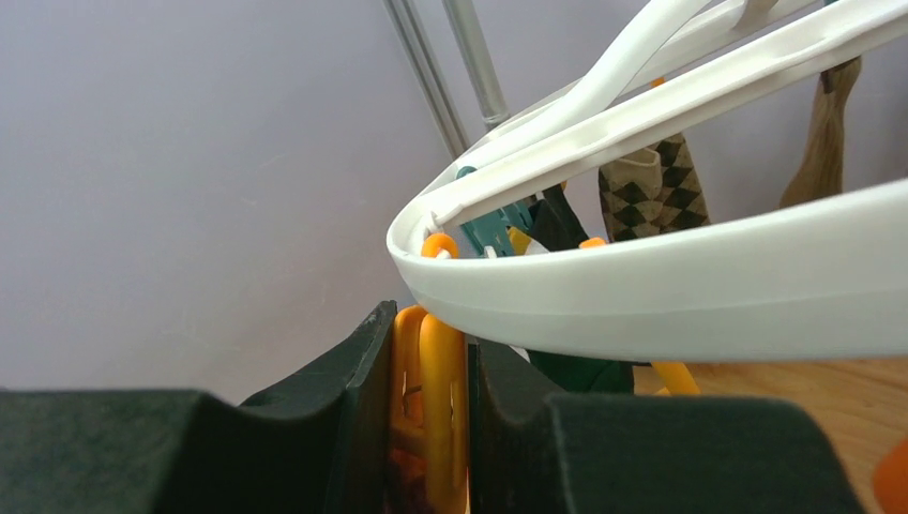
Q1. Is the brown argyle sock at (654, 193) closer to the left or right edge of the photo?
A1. right

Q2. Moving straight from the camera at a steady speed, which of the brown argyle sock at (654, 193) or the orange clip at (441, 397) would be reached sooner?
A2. the orange clip

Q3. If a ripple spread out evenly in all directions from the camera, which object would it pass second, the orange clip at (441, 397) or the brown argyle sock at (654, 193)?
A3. the brown argyle sock

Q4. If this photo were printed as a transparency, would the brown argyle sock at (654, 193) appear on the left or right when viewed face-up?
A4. right

